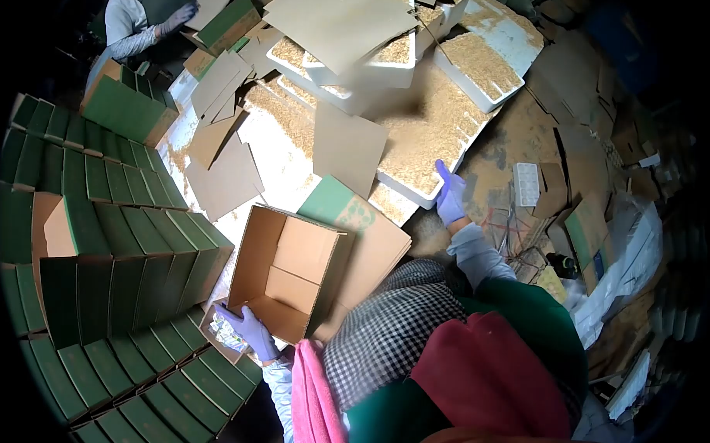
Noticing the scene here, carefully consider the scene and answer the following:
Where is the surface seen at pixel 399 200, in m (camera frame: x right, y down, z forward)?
(0.125, -0.059, 0.654)

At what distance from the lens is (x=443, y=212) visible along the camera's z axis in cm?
48.4

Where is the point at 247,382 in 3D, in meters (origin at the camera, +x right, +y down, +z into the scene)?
(-0.347, 0.517, 0.573)

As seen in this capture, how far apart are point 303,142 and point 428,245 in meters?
1.000

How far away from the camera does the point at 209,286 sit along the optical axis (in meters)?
0.657

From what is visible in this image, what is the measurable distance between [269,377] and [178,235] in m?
0.425

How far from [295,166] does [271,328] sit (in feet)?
1.511

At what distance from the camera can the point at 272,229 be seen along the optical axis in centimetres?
56.8

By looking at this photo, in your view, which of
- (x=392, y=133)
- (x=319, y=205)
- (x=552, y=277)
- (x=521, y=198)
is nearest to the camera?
(x=392, y=133)

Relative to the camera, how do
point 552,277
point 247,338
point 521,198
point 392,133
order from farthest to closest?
point 521,198, point 552,277, point 392,133, point 247,338

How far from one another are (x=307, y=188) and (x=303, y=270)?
237 millimetres

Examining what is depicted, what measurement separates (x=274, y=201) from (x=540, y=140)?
1909mm

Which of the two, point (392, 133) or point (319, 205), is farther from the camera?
point (319, 205)

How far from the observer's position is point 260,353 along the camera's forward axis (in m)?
0.387

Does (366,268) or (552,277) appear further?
(552,277)

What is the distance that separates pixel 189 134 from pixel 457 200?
97.2 centimetres

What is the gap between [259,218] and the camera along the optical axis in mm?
479

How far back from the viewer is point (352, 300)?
596mm

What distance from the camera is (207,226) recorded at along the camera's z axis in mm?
668

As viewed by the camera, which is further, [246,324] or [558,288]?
[558,288]

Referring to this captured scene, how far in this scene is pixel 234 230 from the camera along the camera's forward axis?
0.699 meters

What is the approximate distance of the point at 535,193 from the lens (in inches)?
51.16

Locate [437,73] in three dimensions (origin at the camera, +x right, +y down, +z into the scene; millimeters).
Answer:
(249, -446, 587)
